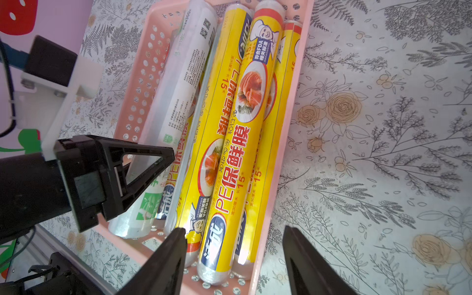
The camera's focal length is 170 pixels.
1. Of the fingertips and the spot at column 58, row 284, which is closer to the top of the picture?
the fingertips
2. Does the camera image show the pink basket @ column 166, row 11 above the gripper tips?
yep
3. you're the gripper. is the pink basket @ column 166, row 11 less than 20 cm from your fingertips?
nope
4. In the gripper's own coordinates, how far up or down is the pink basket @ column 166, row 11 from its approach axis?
14.8 cm up
